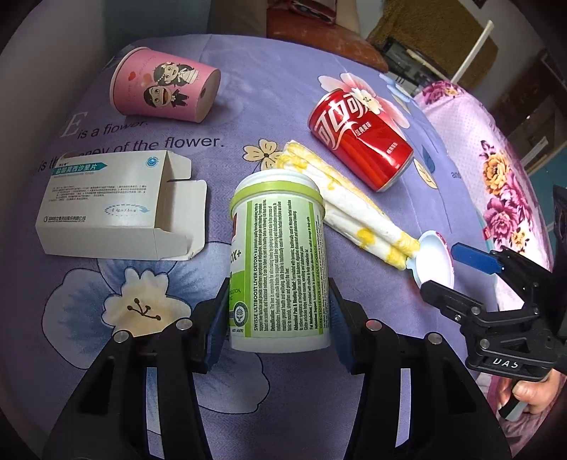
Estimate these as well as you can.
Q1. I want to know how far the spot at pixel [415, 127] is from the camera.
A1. 29.2 cm

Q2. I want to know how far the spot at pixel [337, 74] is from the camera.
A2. 28.8 cm

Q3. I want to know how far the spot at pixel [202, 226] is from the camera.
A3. 13.6 cm

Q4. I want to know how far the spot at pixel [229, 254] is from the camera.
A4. 13.9 cm

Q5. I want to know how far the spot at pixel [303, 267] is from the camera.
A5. 9.4 cm

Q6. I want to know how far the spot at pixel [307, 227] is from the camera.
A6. 10.3 cm

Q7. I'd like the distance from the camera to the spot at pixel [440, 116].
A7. 51.9 cm

